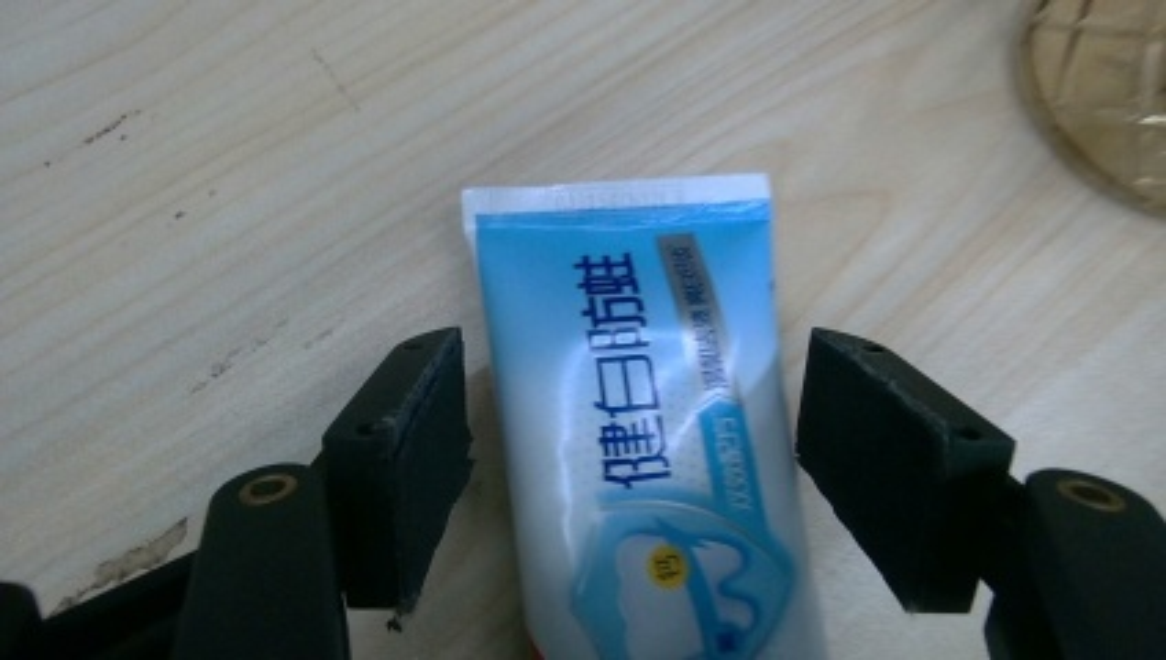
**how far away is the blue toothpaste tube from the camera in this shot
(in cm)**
9.5 centimetres

